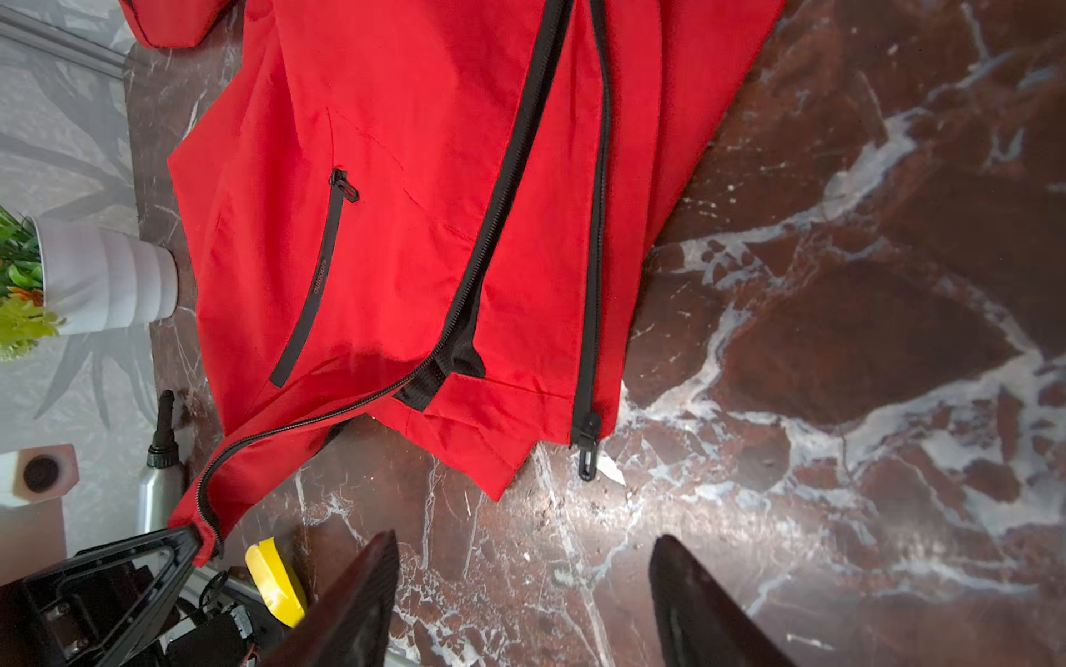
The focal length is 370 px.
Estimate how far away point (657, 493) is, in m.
0.187
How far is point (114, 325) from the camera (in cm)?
46.9
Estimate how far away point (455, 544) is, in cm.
25.9
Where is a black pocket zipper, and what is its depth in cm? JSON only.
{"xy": [342, 193], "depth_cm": 27.2}
